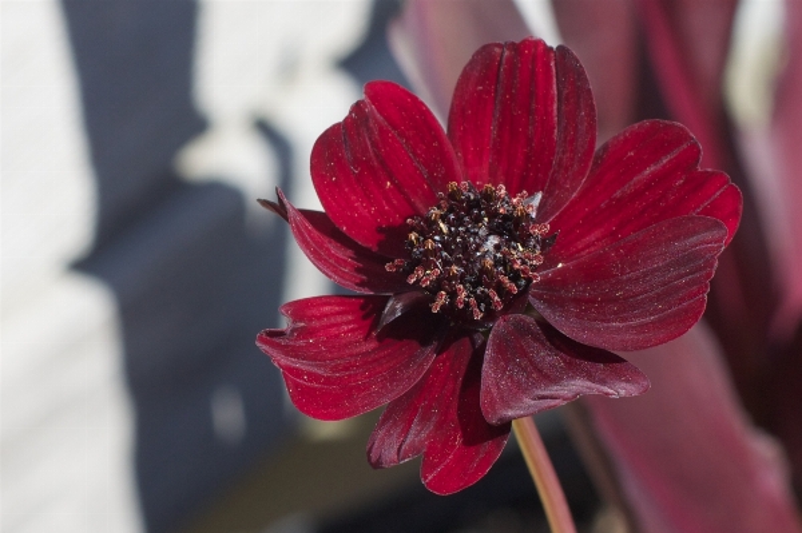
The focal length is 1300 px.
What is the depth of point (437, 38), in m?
0.14
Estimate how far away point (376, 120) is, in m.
0.11
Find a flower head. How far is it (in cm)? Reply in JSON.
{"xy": [493, 259], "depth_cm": 11.6}
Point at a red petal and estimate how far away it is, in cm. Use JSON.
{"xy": [634, 286], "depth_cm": 10.6}
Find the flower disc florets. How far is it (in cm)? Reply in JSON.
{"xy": [475, 250], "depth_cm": 11.7}
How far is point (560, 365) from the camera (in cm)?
10.5
